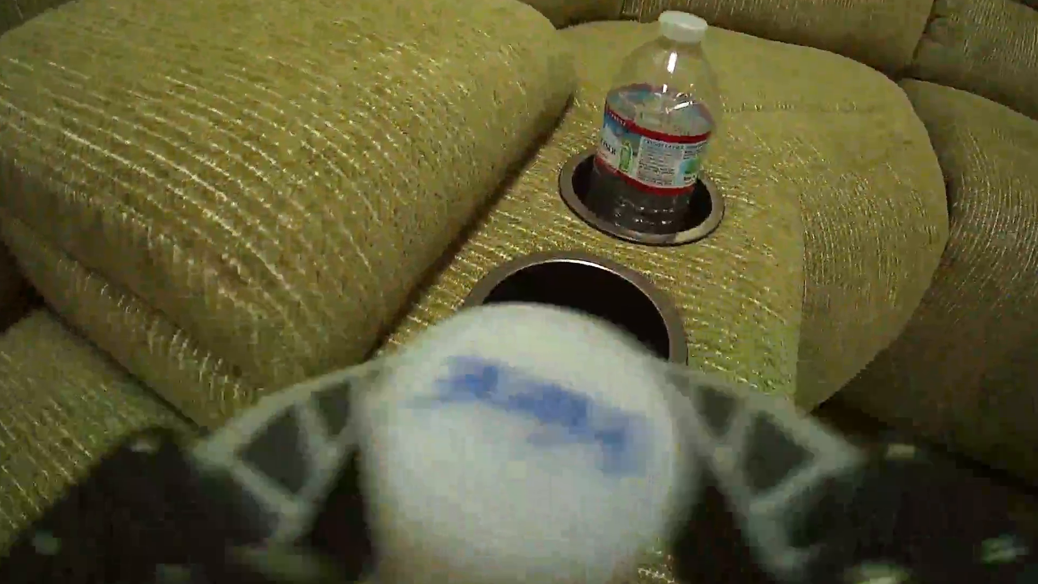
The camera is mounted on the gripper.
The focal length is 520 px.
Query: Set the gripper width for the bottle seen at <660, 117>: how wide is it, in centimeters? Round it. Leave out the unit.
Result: 6
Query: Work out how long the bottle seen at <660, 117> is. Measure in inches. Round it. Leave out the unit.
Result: 5
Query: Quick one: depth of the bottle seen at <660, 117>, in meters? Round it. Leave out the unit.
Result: 0.28
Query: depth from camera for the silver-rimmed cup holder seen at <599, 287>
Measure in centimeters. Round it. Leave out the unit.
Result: 28
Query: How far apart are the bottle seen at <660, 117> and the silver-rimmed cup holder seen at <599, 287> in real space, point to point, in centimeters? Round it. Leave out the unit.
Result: 10
